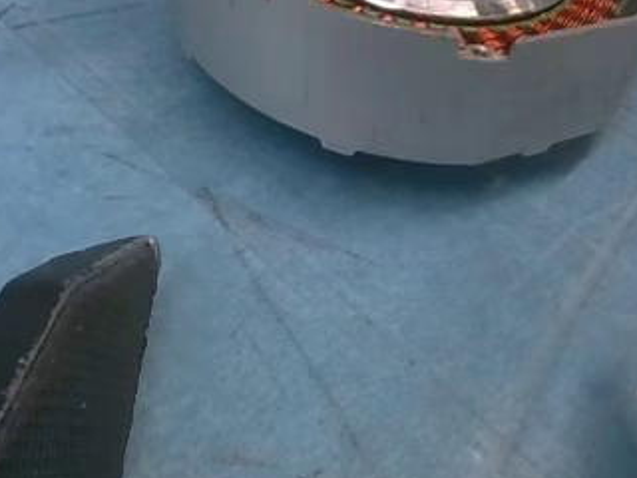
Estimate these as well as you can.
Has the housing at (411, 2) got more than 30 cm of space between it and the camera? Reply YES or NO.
NO

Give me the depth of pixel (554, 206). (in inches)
roughly 5.4 in

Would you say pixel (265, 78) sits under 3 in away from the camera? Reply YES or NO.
NO

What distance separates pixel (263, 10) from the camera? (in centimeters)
roughly 11.4 cm

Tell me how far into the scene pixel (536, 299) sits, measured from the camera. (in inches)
roughly 4.8 in

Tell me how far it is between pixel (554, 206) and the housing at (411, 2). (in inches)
roughly 1.7 in

